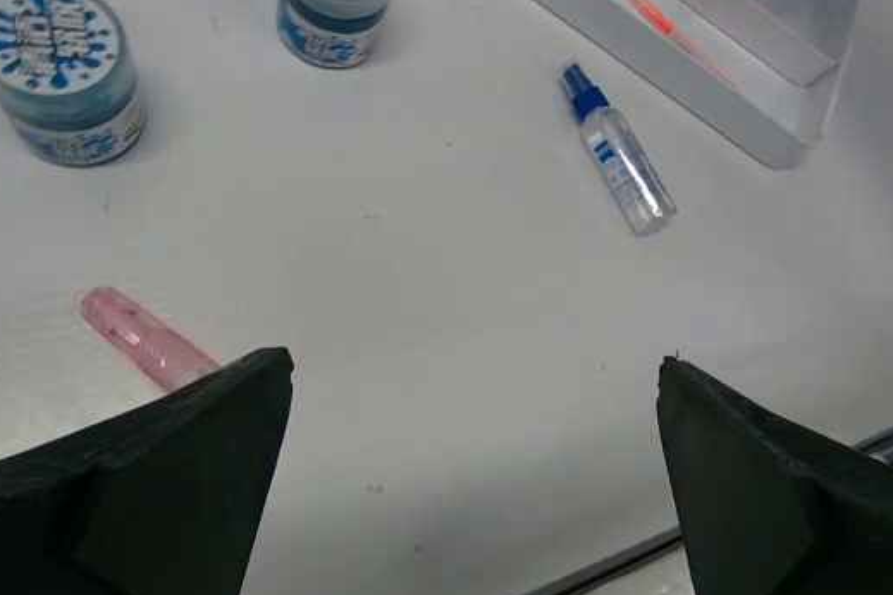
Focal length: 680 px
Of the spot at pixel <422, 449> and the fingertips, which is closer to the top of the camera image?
the fingertips
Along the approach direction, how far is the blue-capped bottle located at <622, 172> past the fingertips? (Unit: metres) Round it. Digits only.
0.28
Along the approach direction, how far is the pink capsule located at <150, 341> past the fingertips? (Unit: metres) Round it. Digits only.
0.12
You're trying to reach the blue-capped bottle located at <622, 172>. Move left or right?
right
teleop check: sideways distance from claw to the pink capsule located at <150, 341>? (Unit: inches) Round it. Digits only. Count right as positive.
-7
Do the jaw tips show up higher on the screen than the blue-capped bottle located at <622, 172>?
no
